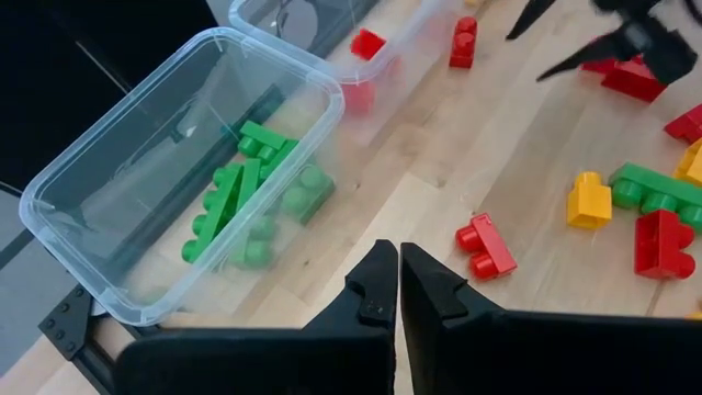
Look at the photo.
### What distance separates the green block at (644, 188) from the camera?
36.5 cm

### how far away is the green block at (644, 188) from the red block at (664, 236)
5.4 cm

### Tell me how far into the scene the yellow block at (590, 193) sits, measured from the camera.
36.5 cm

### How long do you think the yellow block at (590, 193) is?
5.9 cm

